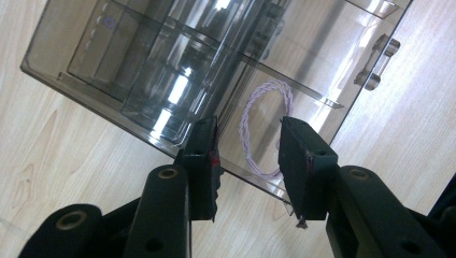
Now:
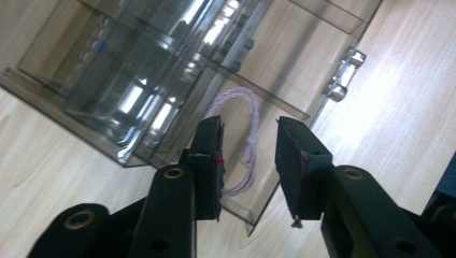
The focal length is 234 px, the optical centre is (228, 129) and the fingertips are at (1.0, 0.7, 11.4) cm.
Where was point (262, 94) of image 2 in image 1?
[296, 85]
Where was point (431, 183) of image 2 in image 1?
out of view
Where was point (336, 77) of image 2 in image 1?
[369, 68]
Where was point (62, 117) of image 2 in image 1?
[117, 117]
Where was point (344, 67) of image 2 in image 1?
[378, 57]
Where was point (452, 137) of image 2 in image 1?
out of view
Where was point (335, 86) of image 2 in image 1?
[369, 77]
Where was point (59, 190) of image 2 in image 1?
[109, 175]
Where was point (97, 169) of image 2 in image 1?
[140, 155]
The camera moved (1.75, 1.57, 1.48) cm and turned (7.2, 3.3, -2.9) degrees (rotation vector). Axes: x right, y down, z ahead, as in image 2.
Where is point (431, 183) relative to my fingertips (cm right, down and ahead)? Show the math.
In image 1: out of view, so can't triangulate
Estimated depth ≈ 21.5 cm
Right of the camera ≈ 18.9 cm
Down from the camera ≈ 5.0 cm
Offset = (right, down, depth) − fingertips = (18.9, 5.0, 21.5) − (1.0, 0.7, 11.4) = (17.9, 4.3, 10.1) cm
If I closed now, would that point be between the fingertips? no
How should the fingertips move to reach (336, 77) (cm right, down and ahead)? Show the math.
In image 1: (369, 68)
Lens distortion: small
With the camera's turn undone = (369, 68) rotated by (-7.2, -3.3, 2.9) degrees = (350, 106)
Parallax in y = 106 − 77 = 29 px
Pixels from centre = 106 − 129 = -23 px
Depth = (focal length × move down − pixels from centre × move ahead) ÷ parallax = (234 × 1.57 − (-23) × 1.48) ÷ 29 = (367.38 − (-34.04)) ÷ 29 = 401.42 ÷ 29 = 13.8 cm
Right of the camera = (x − centre x) × depth ÷ focal length = (336 − 228) × 13.8 ÷ 234 = 6.4 cm
Down from the camera = (y − centre y) × depth ÷ focal length = (77 − 129) × 13.8 ÷ 234 = -3.1 cm
Offset = (right, down, depth) − fingertips = (6.4, -3.1, 13.8) − (1.0, 0.7, 11.4) = (5.4, -3.8, 2.4) cm
If I closed now, would that point be between the fingertips? no
